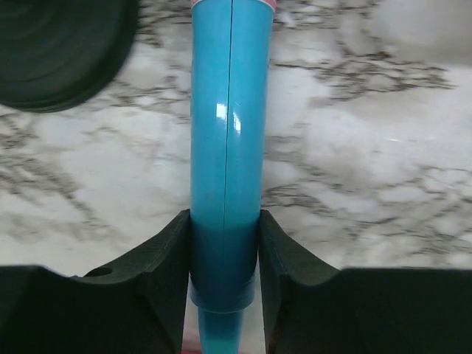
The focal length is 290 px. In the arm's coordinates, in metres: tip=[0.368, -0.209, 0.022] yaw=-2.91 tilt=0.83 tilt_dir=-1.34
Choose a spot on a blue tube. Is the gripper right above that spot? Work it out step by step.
Blue tube: at (227, 147)
Spot straight below the gripper: (225, 217)
Offset right in the image ~ 0.003 m
Offset up in the image ~ 0.033 m
Image right, in the arm's axes = (cos(yaw), sin(yaw)) = (cos(-2.91), sin(-2.91)) = (-0.973, -0.230)
Image up, in the arm's axes = (-sin(yaw), cos(yaw)) = (0.230, -0.973)
Move = offset right * image right + offset up * image up = 0.003 * (-0.973, -0.230) + 0.033 * (0.230, -0.973) = (0.005, -0.033) m
Goal = tip + move = (0.368, -0.209) + (0.005, -0.033) = (0.373, -0.242) m
Distance to move = sqrt(0.005**2 + (-0.033)**2) = 0.033 m
Lined up (within 0.02 m)? 0.033 >= 0.02, so no
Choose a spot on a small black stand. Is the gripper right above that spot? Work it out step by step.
Small black stand: at (60, 44)
Spot straight below the gripper: (225, 217)
Offset right in the image ~ -0.077 m
Offset up in the image ~ 0.085 m
Image right, in the arm's axes = (cos(yaw), sin(yaw)) = (cos(-2.91), sin(-2.91)) = (-0.973, -0.230)
Image up, in the arm's axes = (-sin(yaw), cos(yaw)) = (0.230, -0.973)
Move = offset right * image right + offset up * image up = -0.077 * (-0.973, -0.230) + 0.085 * (0.230, -0.973) = (0.094, -0.065) m
Goal = tip + move = (0.368, -0.209) + (0.094, -0.065) = (0.462, -0.274) m
Distance to move = sqrt(0.094**2 + (-0.065)**2) = 0.114 m
Lined up (within 0.02 m)? 0.114 >= 0.02, so no
